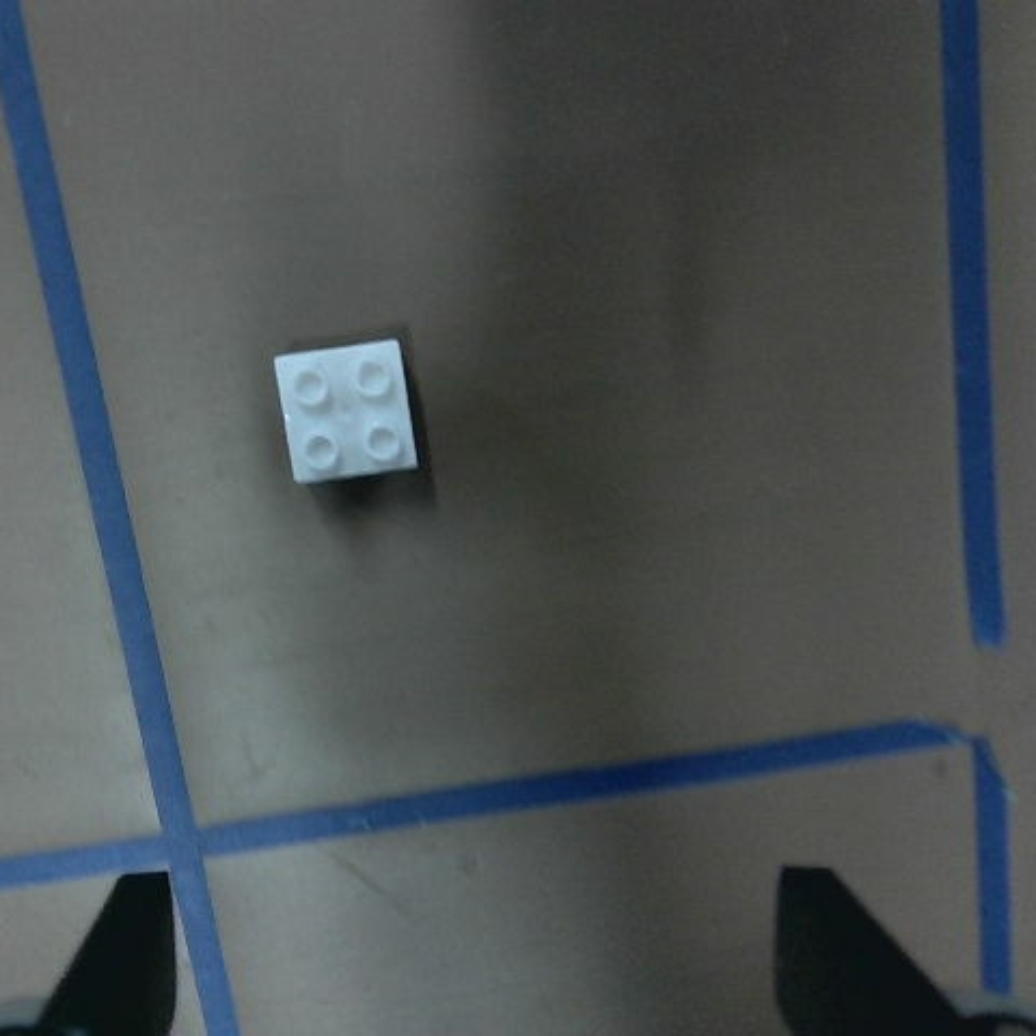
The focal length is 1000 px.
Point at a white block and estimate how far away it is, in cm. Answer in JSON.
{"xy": [346, 411], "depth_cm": 26.3}
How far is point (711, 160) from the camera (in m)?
0.257
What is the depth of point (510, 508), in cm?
27.4
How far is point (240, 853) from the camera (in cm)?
29.3
